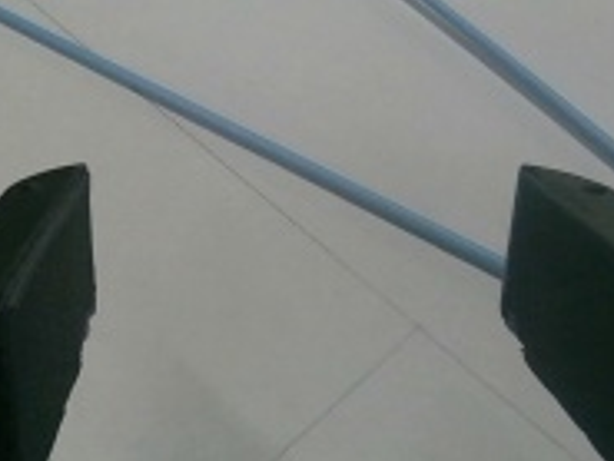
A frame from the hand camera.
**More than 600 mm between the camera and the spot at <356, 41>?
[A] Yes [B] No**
[B] No

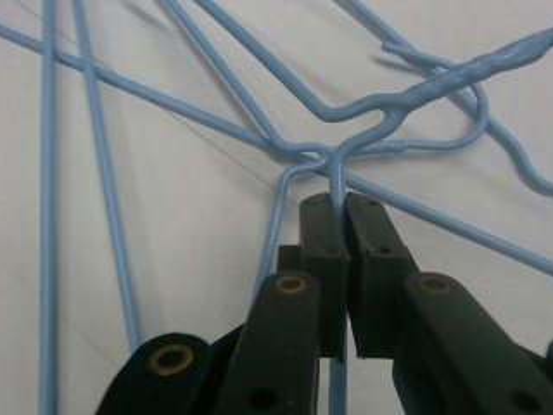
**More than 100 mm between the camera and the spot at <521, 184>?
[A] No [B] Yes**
[B] Yes

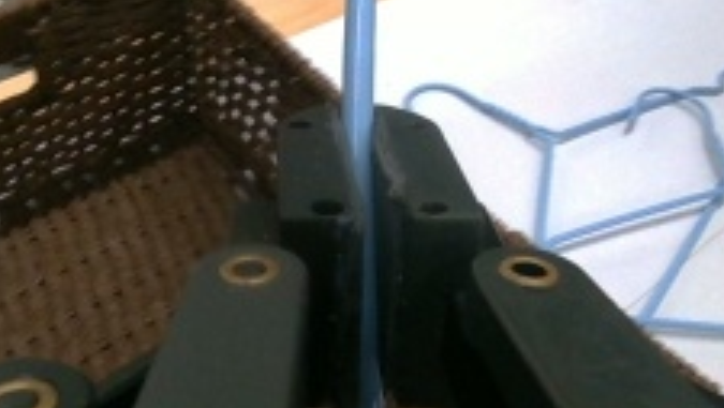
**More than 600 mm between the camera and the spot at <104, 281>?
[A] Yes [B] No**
[B] No

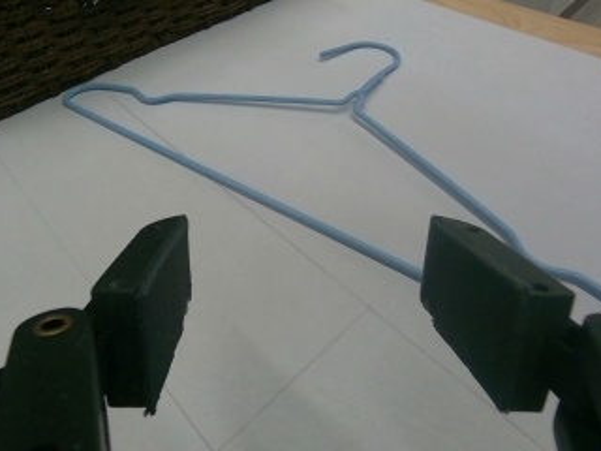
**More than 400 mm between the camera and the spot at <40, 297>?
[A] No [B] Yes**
[A] No

